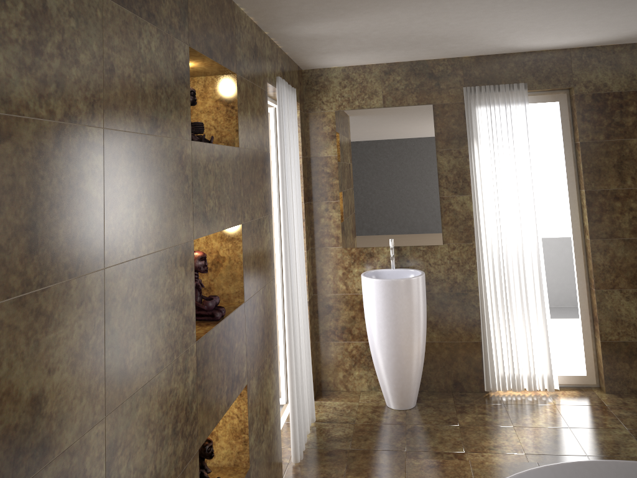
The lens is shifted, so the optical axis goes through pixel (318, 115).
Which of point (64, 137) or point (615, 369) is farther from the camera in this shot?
point (615, 369)

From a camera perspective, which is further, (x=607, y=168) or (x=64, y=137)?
(x=607, y=168)

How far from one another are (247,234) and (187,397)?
875 millimetres

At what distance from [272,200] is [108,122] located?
2735mm

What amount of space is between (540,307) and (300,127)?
2.19 m

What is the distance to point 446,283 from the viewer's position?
4051mm

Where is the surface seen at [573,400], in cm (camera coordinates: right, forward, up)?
(177, 372, -197)

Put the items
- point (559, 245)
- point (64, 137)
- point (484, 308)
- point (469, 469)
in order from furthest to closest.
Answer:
1. point (559, 245)
2. point (484, 308)
3. point (469, 469)
4. point (64, 137)

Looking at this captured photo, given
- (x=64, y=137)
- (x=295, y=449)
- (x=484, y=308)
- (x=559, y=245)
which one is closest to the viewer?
(x=64, y=137)

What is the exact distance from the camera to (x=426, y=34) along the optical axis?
3.46 metres

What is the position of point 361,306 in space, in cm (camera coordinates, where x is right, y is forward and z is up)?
(33, 413, -147)

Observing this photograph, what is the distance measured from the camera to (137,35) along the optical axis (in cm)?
162

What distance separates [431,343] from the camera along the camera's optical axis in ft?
13.2

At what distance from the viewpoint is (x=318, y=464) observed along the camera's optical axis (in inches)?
121

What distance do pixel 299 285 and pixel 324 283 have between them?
0.76 metres

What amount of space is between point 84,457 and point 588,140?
12.5ft

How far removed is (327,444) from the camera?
10.8ft

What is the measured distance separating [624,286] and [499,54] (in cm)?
190

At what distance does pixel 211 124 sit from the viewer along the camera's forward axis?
102 inches

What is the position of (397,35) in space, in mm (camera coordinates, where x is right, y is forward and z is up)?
(505, 3451, 510)

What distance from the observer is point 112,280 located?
1400 millimetres

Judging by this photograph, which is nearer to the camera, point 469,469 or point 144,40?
point 144,40

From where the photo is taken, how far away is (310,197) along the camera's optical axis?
14.0 ft
